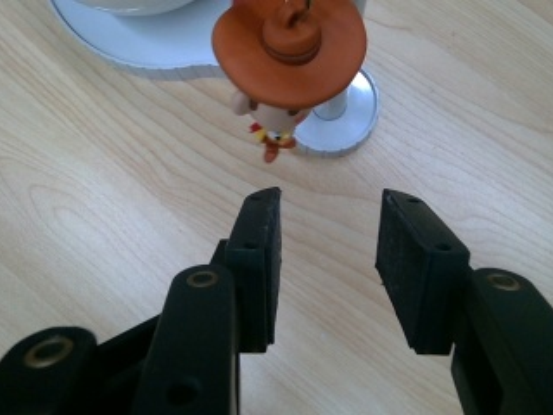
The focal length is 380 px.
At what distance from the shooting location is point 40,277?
23.8cm

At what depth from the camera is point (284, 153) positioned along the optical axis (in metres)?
0.231

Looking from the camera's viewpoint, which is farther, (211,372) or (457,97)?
(457,97)

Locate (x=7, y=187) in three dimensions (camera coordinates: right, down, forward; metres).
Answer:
(-0.168, -0.013, 0.246)

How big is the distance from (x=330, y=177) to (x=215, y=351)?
18.2cm

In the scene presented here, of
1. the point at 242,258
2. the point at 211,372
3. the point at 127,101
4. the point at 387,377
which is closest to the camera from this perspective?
the point at 211,372

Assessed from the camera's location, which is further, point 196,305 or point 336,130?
point 336,130

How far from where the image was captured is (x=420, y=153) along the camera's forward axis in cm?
22.3

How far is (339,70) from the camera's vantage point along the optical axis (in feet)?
0.371

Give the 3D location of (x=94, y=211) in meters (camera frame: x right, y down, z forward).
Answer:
(-0.112, 0.003, 0.239)

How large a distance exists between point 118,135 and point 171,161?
1.53 inches

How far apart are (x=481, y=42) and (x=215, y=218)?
198 millimetres

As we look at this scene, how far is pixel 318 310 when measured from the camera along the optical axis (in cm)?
22.0

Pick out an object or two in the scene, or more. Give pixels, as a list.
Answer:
- post (330,108)

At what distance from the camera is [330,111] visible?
0.685 ft

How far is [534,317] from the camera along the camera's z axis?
58mm

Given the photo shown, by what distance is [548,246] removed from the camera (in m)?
0.211

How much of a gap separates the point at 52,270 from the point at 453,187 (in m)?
0.249
